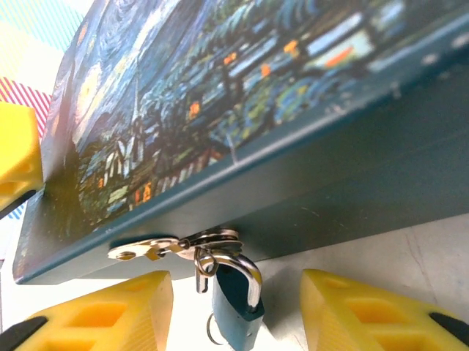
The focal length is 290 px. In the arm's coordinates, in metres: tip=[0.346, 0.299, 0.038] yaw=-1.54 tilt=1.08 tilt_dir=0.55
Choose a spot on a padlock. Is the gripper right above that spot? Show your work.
Padlock: pixel (237, 303)
Where the gripper would land: (235, 284)
Error right in the image ~ -0.001 m
Error up in the image ~ -0.005 m
Image right, in the arm's axes = (cos(yaw), sin(yaw)) = (cos(-1.54), sin(-1.54)) = (0.031, -1.000)
Image up, in the arm's axes = (-sin(yaw), cos(yaw)) = (1.000, 0.031)
Move = error right * image right + error up * image up = -0.001 * (0.031, -1.000) + (-0.005) * (1.000, 0.031) = (-0.005, 0.001) m
Target = tip + move = (0.346, 0.299) + (-0.005, 0.001) = (0.341, 0.300) m
Length of the move = sqrt((-0.005)**2 + 0.001**2) = 0.005 m
Lined up (within 0.02 m)? 0.005 < 0.02, so yes
